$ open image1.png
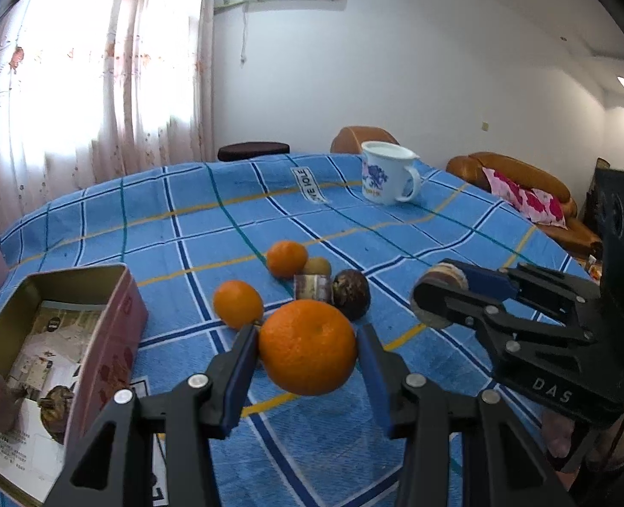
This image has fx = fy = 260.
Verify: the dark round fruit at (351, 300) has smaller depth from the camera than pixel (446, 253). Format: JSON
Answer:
{"value": true}
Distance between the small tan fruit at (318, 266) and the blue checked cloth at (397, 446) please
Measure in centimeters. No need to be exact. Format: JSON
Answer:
{"value_cm": 16}
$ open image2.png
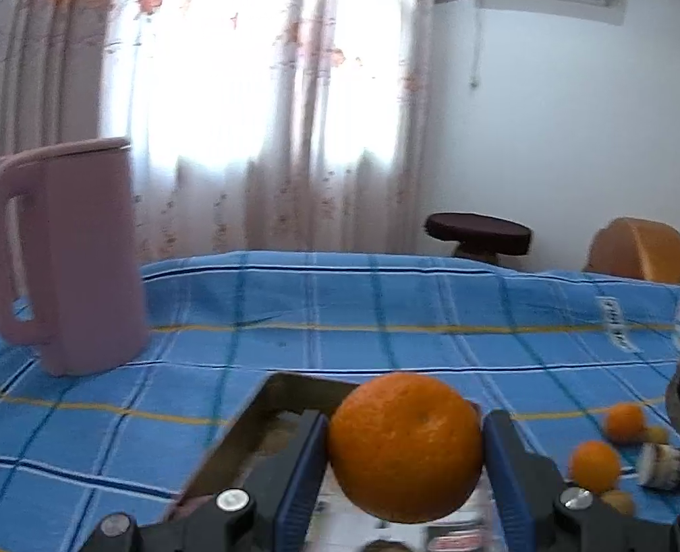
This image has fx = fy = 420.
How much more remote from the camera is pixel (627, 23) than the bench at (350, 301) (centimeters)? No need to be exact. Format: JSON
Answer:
{"value_cm": 128}
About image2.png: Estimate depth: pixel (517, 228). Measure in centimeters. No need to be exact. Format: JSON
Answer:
{"value_cm": 212}
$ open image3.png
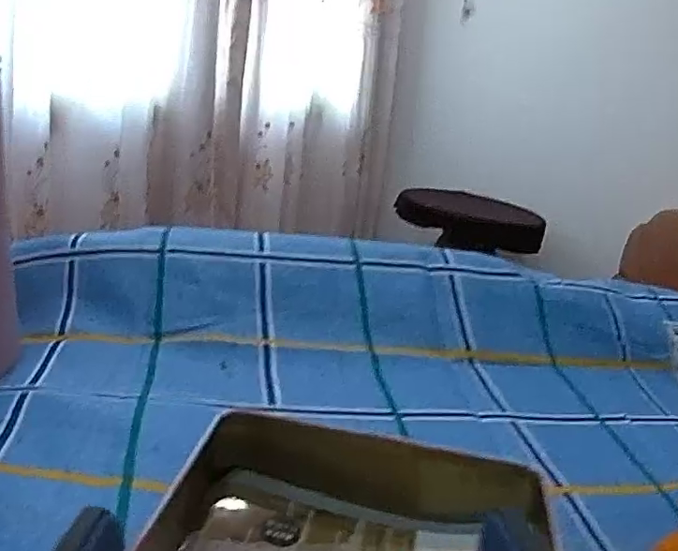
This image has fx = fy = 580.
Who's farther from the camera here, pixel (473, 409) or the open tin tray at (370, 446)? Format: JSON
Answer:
{"value": "pixel (473, 409)"}
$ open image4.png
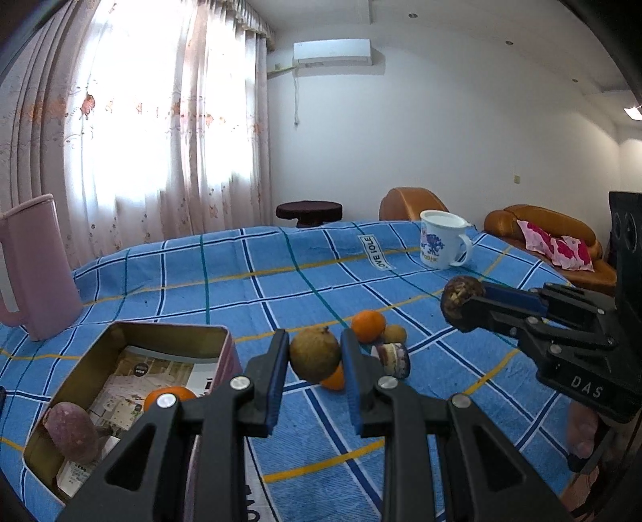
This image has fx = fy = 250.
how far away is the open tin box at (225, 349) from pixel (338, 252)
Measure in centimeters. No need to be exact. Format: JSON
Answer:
{"value_cm": 31}
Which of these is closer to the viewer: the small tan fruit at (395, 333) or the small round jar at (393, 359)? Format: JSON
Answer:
{"value": "small round jar"}
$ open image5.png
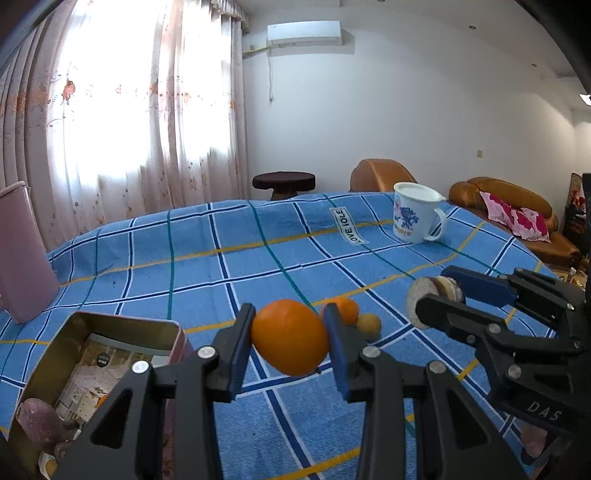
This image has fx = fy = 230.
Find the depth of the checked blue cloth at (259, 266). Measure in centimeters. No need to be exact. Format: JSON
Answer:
{"value_cm": 32}
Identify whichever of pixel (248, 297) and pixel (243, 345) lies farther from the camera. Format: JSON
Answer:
{"value": "pixel (248, 297)"}
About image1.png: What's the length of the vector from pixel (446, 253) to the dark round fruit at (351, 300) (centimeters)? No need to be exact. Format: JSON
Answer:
{"value_cm": 19}
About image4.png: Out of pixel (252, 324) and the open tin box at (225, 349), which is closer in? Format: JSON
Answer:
{"value": "open tin box at (225, 349)"}
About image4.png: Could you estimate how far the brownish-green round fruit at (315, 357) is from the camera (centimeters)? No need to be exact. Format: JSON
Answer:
{"value_cm": 11}
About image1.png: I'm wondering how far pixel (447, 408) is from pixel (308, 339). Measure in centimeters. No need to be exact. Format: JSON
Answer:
{"value_cm": 6}
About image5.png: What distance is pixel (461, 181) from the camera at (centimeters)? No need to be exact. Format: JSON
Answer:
{"value_cm": 201}
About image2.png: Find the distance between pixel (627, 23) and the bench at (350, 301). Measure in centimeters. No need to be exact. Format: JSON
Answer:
{"value_cm": 269}
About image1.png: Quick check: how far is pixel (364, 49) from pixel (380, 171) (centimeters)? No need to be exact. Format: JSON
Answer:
{"value_cm": 232}
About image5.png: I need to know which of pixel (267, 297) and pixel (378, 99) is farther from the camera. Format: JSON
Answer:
{"value": "pixel (378, 99)"}
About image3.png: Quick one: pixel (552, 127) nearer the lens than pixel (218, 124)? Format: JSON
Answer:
{"value": false}
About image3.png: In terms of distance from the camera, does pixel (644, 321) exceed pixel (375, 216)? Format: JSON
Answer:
{"value": false}
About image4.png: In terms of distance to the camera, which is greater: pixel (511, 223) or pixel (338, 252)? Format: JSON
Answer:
{"value": "pixel (511, 223)"}
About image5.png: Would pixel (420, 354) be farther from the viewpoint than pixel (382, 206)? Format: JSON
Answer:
{"value": false}
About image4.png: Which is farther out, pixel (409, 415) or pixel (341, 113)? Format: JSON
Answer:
{"value": "pixel (341, 113)"}
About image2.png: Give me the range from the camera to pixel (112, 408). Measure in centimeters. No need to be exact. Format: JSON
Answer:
{"value_cm": 29}
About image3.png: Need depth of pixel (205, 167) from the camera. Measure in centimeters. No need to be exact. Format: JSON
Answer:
{"value_cm": 141}
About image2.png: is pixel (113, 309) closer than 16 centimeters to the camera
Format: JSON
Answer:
{"value": false}
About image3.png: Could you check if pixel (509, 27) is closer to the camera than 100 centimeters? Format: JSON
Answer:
{"value": false}
